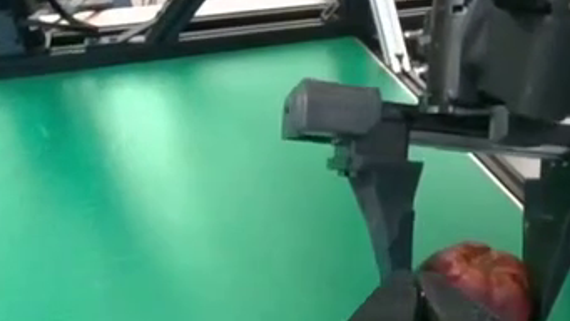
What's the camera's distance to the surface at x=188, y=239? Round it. Roughly 37 cm.
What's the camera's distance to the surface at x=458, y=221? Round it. Roughly 36 cm.
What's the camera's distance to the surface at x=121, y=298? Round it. Roughly 33 cm.
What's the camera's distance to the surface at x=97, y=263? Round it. Roughly 35 cm.
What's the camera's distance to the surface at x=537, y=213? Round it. Roughly 25 cm.
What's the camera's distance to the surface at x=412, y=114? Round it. Roughly 23 cm.
